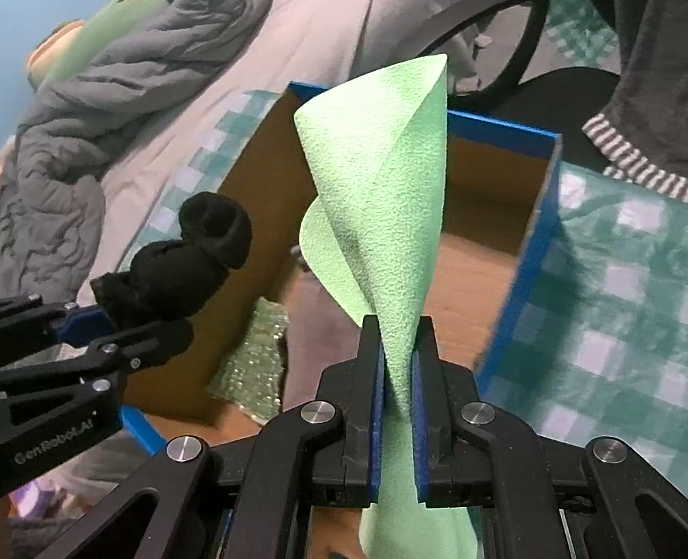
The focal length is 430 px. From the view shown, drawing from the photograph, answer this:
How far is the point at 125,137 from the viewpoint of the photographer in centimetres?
109.9

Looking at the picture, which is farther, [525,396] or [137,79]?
[137,79]

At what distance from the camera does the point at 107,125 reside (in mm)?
1026

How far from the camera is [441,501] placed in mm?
71

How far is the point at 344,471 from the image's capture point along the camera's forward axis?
0.240ft

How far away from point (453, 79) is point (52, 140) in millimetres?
1210

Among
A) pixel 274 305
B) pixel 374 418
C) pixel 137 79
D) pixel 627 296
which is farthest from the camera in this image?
pixel 137 79

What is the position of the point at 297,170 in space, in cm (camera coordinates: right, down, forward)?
(-4.3, -9.8, 38.0)

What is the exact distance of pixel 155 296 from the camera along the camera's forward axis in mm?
178

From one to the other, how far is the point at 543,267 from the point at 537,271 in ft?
0.038

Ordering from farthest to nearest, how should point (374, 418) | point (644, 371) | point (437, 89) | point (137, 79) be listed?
1. point (137, 79)
2. point (644, 371)
3. point (437, 89)
4. point (374, 418)

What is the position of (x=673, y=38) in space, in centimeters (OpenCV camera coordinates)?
(42.8, -30.5, 36.9)

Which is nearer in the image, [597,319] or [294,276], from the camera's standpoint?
[597,319]

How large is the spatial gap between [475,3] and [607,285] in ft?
1.546

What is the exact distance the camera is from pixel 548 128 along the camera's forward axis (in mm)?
573

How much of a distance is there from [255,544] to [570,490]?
0.177 ft

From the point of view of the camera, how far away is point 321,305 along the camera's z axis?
31.7 cm

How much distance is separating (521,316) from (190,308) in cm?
23.5

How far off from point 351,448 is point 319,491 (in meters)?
0.011

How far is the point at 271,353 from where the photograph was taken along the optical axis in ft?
1.161

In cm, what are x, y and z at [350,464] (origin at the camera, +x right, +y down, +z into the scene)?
(0.0, 3.4, 7.4)

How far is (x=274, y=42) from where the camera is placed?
967 mm

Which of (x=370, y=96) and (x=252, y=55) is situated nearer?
(x=370, y=96)
